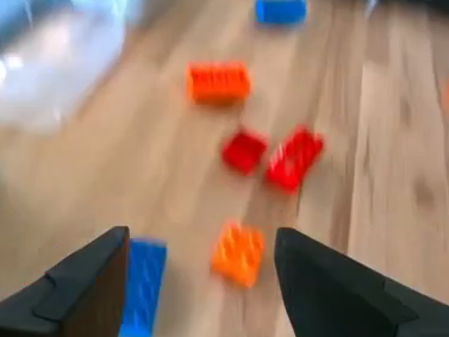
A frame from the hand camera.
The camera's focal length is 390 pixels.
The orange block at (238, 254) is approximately 1.2 in in width.
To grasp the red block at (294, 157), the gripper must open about 1.2 in.
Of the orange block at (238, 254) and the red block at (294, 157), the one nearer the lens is the orange block.
